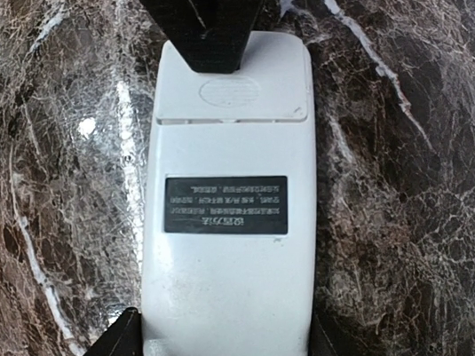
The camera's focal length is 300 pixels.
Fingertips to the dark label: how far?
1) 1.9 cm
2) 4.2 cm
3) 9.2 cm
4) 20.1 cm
2
